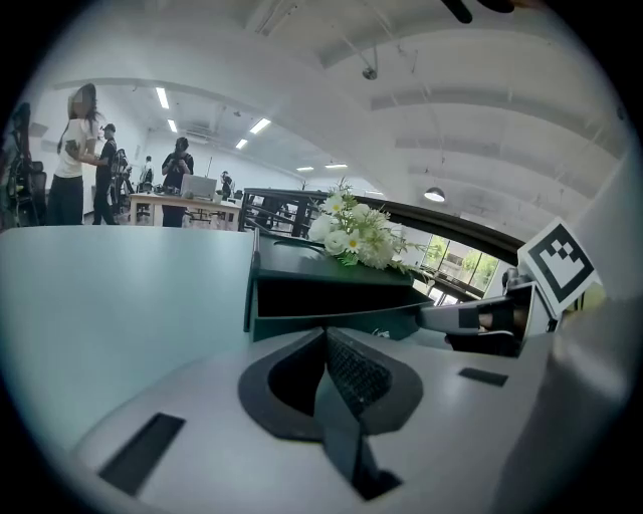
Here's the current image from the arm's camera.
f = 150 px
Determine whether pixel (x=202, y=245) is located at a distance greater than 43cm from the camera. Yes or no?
No
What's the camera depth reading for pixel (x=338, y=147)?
259.9cm.
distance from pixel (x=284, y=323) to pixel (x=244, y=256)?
Just about 25.6cm.
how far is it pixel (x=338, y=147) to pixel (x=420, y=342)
approx 333.0cm
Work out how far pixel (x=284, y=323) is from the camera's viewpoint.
The depth is 10.5cm.
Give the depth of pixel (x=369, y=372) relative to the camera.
Around 6.6cm.
